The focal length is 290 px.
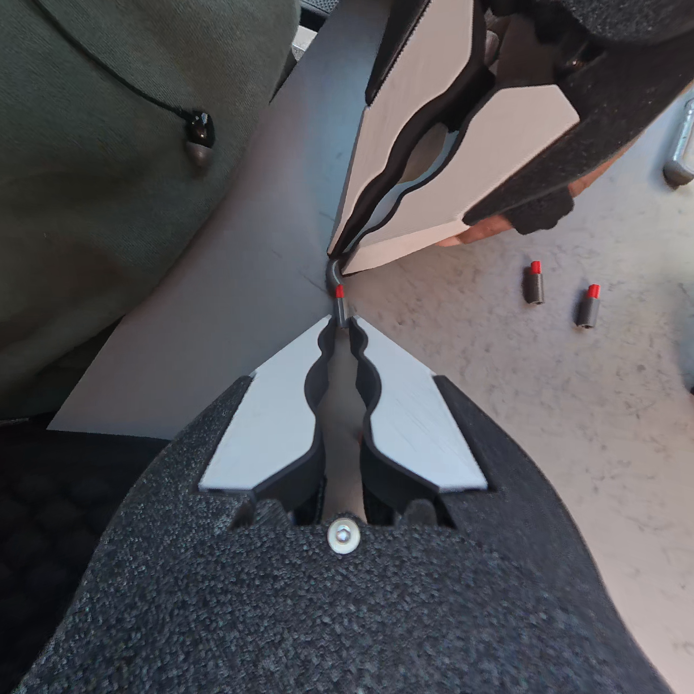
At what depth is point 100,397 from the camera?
5.74 inches

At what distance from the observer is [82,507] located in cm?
11.9

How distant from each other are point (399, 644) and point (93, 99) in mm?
169

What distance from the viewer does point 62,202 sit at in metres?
0.109

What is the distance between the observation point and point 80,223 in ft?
0.380

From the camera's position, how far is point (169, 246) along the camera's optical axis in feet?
0.459

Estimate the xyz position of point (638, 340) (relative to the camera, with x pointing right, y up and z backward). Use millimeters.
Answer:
(162, 4, -162)

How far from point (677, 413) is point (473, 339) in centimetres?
11.6

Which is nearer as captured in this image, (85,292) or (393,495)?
(393,495)

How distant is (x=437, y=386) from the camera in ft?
0.299

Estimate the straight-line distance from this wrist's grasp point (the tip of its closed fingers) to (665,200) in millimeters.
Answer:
207

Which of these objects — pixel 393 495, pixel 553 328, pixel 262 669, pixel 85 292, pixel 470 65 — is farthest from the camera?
pixel 553 328

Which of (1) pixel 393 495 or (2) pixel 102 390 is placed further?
(2) pixel 102 390

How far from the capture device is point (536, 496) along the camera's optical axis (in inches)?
2.43

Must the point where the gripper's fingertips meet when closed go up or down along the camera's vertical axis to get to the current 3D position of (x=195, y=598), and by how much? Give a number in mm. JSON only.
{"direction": "down", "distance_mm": 52}

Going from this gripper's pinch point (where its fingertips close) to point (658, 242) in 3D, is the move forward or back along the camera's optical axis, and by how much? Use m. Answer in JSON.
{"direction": "forward", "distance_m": 0.019}

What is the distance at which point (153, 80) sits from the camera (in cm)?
11.3

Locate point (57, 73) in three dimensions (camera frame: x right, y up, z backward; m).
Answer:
(-0.090, 0.085, -0.091)

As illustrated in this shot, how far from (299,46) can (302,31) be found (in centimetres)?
3.4

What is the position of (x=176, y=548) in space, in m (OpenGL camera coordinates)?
(-0.031, -0.037, -0.053)

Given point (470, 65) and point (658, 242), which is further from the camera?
point (658, 242)

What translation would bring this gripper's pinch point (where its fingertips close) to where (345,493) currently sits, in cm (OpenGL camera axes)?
(-0.1, -8.7, 0.9)

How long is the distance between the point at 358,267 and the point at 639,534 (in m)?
0.195

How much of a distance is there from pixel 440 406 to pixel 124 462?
5.31 inches

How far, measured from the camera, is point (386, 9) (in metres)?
0.189

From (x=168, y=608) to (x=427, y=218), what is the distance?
13.0 centimetres

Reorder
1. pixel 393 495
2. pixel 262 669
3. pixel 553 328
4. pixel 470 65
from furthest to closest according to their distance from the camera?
pixel 553 328, pixel 470 65, pixel 393 495, pixel 262 669
